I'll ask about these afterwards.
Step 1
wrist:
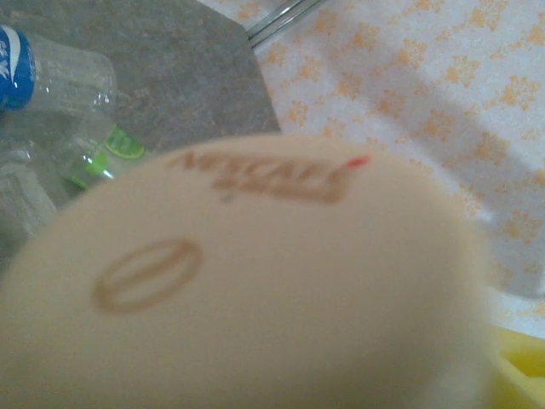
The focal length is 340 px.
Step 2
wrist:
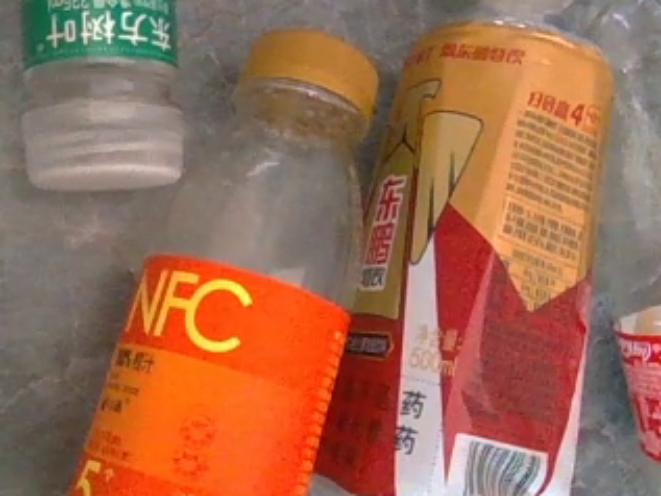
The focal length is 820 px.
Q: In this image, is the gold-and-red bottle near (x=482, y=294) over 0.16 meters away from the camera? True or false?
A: True
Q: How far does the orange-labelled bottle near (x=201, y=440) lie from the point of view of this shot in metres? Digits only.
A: 0.188
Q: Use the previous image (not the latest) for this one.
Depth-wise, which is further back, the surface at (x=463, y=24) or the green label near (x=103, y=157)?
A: surface at (x=463, y=24)
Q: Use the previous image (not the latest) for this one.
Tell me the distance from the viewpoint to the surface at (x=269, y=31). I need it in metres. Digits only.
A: 0.730
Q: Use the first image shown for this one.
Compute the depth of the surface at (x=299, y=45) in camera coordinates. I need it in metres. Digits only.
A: 0.720
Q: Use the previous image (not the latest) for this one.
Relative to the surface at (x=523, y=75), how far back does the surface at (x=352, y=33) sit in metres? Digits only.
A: 0.129
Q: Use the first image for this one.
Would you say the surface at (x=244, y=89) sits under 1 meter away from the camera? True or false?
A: True
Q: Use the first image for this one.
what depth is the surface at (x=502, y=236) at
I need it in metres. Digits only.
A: 0.567
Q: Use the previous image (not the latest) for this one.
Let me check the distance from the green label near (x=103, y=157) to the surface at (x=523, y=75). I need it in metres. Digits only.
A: 0.622
